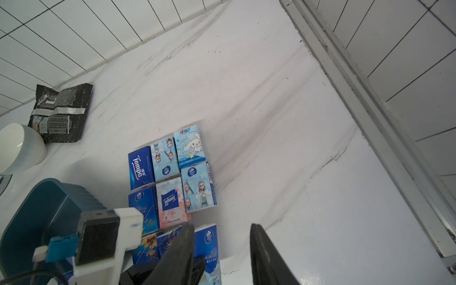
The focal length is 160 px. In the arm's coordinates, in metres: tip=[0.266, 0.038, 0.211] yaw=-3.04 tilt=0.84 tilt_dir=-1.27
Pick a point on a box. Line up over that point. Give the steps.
Box: at (197, 177)
Where the gripper would land: (247, 215)
Gap right in the picture ≈ -0.083 m
Gap up in the picture ≈ 0.058 m
Picture right, in the arm's axes = (cos(yaw), sin(yaw)) = (cos(-3.04), sin(-3.04)) = (-0.995, -0.101)
Picture up, in the arm's axes = (-sin(yaw), cos(yaw)) = (0.101, -0.995)
Move = gap right × picture right + gap up × picture up = -0.083 × (-0.995, -0.101) + 0.058 × (0.101, -0.995) = (0.088, -0.049) m
Target = tip + move = (0.266, 0.038) + (0.088, -0.049) = (0.354, -0.011) m
Length of the move = √(0.088² + (-0.049)²) = 0.101 m
Lined up before the move (within 0.02 m)? 0.101 ≥ 0.02, so no
